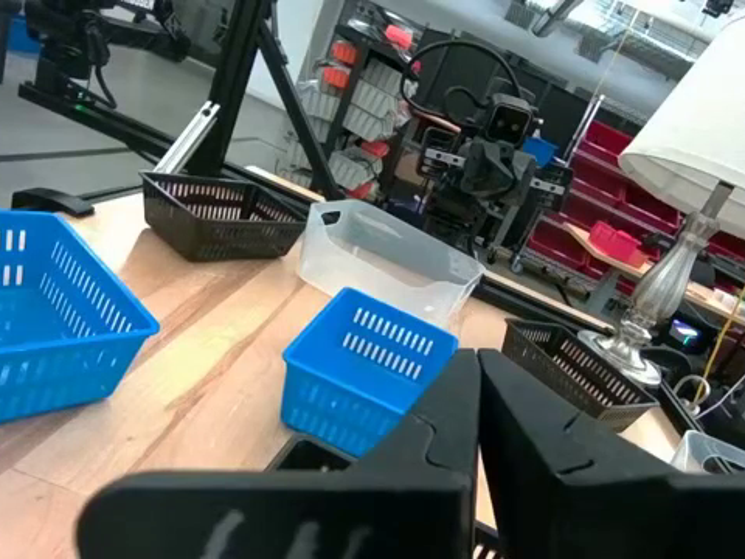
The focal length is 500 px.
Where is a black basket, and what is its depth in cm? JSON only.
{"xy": [601, 382], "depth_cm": 56.9}
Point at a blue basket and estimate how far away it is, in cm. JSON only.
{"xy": [39, 325], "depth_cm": 32.7}
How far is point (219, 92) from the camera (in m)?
0.692
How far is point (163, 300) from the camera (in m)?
0.415
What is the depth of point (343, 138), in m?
2.802
